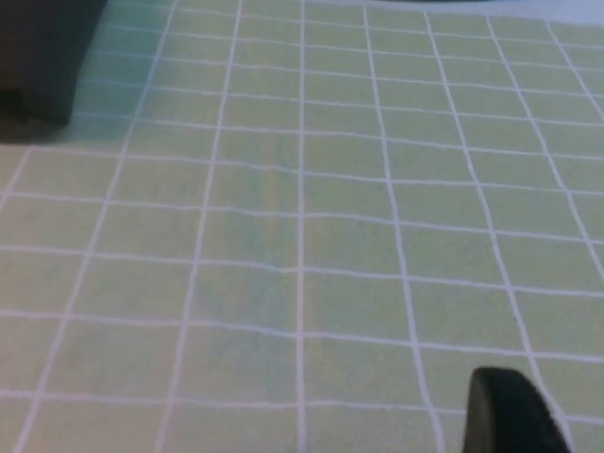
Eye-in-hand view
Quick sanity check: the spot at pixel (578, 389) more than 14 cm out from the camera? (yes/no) yes
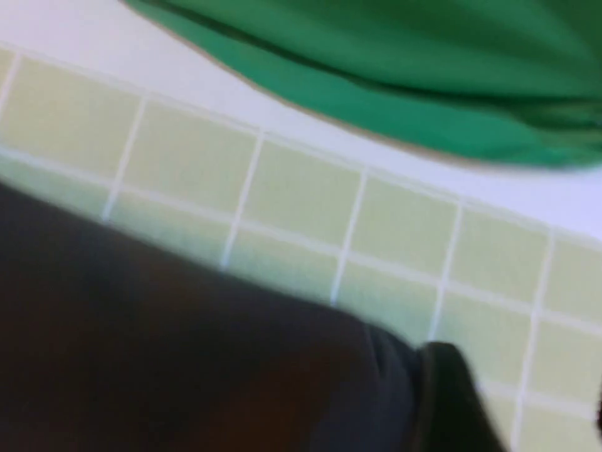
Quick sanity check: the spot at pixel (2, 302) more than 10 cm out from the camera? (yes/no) yes
